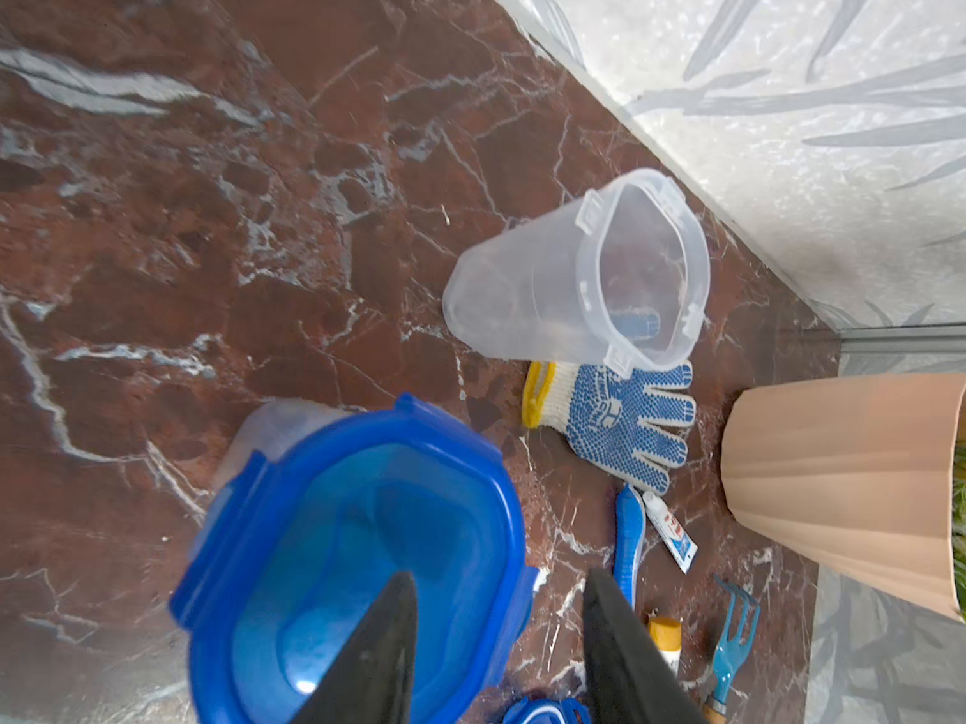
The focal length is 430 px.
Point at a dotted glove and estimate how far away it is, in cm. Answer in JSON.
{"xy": [609, 412], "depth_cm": 36.0}
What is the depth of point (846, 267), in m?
0.578
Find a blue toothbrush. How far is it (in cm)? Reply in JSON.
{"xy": [630, 513], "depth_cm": 36.9}
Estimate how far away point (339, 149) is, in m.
0.246
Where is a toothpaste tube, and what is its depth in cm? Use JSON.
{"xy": [681, 545], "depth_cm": 41.9}
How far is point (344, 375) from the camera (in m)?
0.246
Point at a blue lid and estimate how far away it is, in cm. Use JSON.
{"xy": [383, 457], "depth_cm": 11.1}
